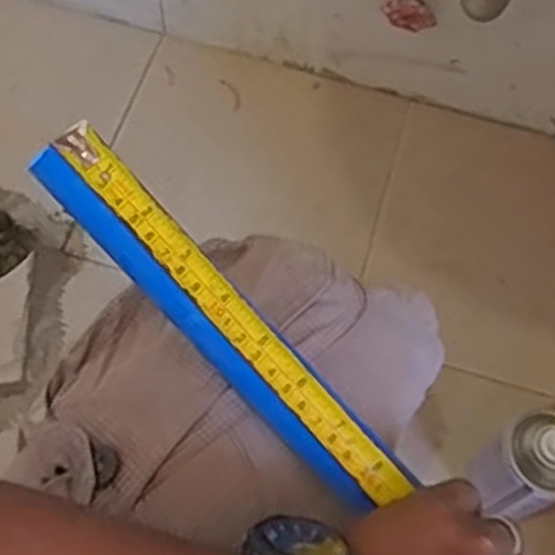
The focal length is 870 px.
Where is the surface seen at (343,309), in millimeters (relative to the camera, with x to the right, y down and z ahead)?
(34, 15, 447)

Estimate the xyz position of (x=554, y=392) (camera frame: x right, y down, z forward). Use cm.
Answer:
(26.5, 10.7, 84.9)

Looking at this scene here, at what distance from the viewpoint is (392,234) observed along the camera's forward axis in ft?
2.978

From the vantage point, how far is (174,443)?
16.19 inches

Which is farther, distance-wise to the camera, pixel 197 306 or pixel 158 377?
pixel 158 377

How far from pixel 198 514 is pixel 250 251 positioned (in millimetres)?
140

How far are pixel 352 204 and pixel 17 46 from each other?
1.407 ft

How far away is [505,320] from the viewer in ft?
2.901

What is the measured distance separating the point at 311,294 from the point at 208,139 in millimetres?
530

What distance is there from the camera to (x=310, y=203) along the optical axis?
0.912m

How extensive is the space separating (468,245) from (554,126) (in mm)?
170

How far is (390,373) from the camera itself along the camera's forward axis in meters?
0.451

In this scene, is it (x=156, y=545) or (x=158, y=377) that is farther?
(x=158, y=377)

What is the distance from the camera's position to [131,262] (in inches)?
15.11

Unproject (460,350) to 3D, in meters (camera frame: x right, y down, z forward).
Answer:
(0.182, 0.069, 0.873)

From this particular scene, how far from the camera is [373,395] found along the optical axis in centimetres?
44.0

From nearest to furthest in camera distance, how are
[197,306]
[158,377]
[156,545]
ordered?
[156,545], [197,306], [158,377]

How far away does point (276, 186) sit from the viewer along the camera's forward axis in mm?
918

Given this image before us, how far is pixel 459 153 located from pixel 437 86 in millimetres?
79

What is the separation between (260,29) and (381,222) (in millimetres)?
249

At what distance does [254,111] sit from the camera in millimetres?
961

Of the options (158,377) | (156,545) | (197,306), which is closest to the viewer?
(156,545)
